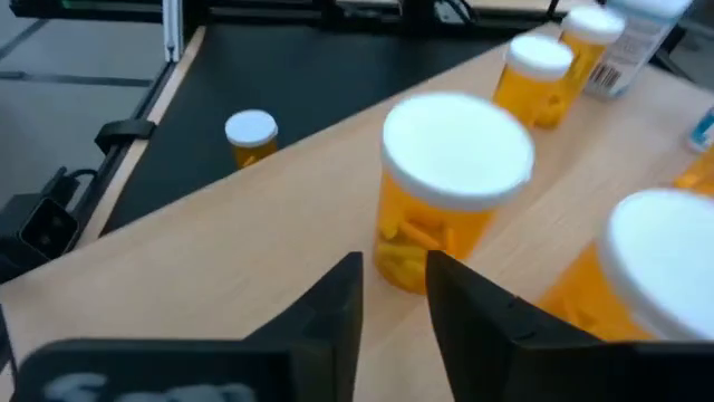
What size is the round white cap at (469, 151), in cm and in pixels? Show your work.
Actual size ~ 4.4 cm
Endpoints: (383, 145), (532, 157)
Size in the image = sqrt((532 - 383)**2 + (157 - 145)**2) = 149 px
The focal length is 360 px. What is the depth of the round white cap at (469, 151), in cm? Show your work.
Depth = focal length * actual size / size in the image = 360 * 4.4 / 149 = 10.6 cm
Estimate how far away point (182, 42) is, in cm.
52.3
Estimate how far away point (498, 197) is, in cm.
9.8
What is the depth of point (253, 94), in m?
0.47
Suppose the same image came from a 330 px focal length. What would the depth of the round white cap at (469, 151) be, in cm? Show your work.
Depth = focal length * actual size / size in the image = 330 * 4.4 / 149 = 9.7 cm
